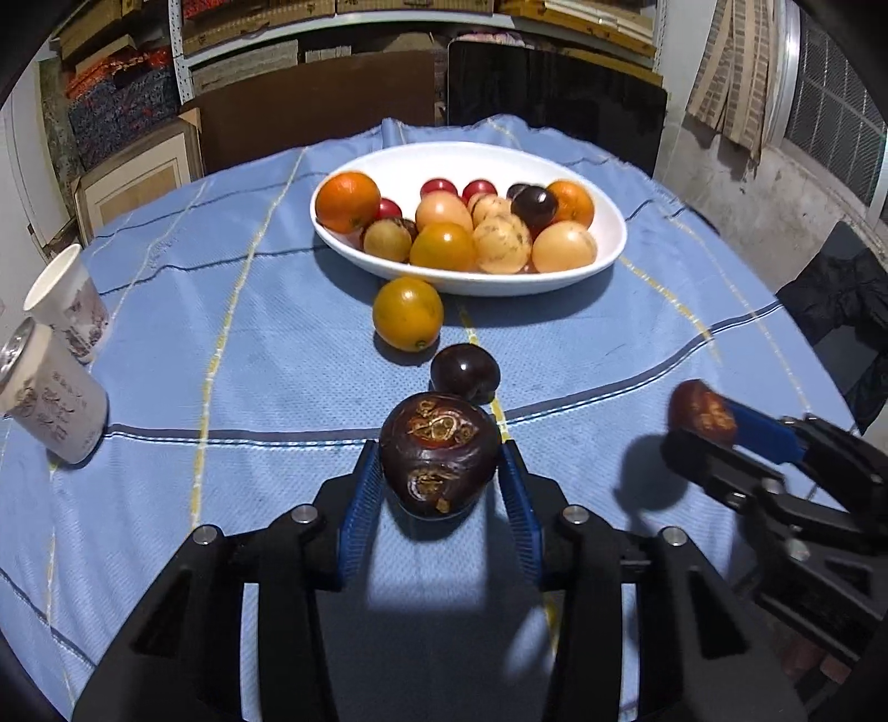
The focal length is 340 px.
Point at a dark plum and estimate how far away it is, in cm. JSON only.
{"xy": [464, 372], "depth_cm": 15.0}
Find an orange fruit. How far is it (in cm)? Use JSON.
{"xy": [408, 313], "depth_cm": 16.7}
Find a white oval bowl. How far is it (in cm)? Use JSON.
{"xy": [610, 250], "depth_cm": 21.1}
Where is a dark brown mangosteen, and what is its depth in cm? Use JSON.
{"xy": [438, 453], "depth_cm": 10.7}
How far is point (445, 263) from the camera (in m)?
0.18
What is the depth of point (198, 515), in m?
0.13
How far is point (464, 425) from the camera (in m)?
0.11
